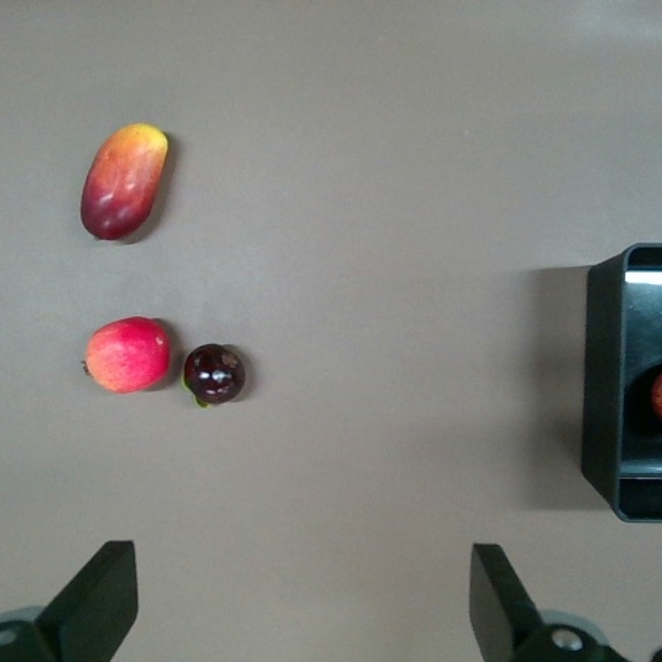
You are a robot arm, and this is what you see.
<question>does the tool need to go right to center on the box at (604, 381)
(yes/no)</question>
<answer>yes</answer>
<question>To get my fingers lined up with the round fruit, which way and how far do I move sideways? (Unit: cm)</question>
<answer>left by 19.1 cm</answer>
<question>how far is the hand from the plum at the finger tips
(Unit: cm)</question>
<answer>40.4 cm</answer>
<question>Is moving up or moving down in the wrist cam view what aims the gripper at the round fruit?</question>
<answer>up</answer>
